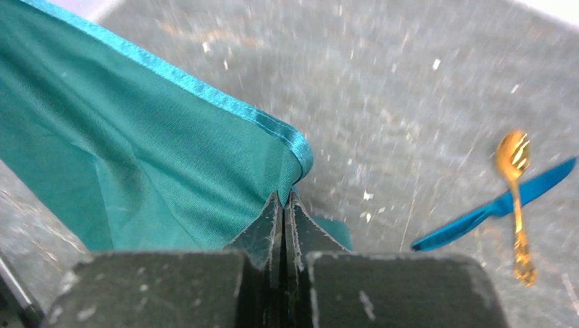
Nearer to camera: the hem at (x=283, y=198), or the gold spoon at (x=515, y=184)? the hem
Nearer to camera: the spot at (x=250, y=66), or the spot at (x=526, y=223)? the spot at (x=526, y=223)
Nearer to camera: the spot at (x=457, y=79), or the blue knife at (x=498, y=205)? the blue knife at (x=498, y=205)
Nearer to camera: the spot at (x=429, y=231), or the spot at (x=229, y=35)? the spot at (x=429, y=231)
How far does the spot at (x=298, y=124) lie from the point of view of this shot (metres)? approx. 0.381m
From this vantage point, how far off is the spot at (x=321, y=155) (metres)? approx. 0.365m
